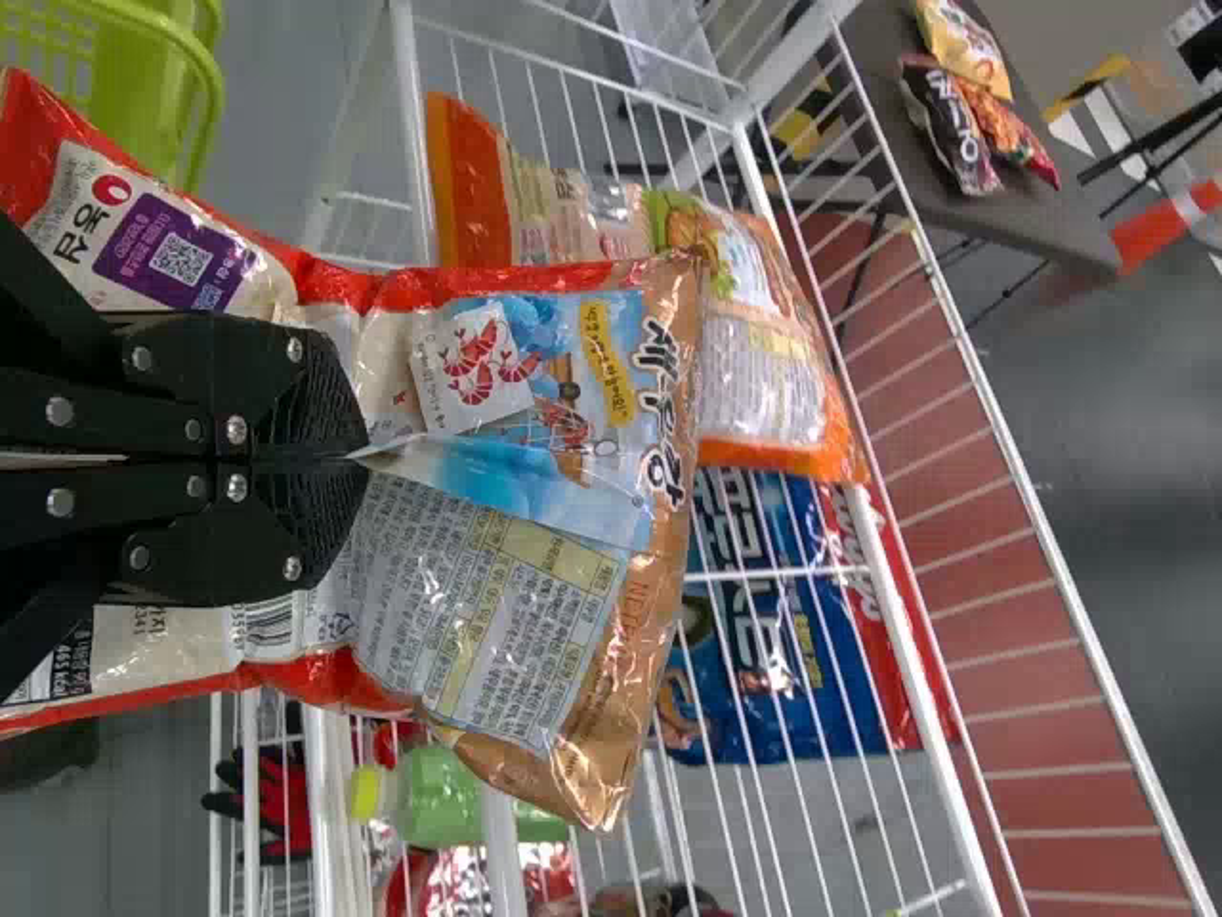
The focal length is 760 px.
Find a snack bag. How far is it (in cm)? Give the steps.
Position in the image: (940, 109)
Edge pixels: (927, 136), (970, 111)
Size in the image = √((970 − 927)² + (136 − 111)²) = 50 px
Physical size ≈ 8.0 cm
Depth = focal length × physical size ÷ size in the image = 760 × 8.0 ÷ 50 = 121.6 cm
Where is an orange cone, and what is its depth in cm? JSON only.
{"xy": [1152, 230], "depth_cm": 353.9}
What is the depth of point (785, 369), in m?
0.365
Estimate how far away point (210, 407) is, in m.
0.126
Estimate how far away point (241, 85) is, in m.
1.512
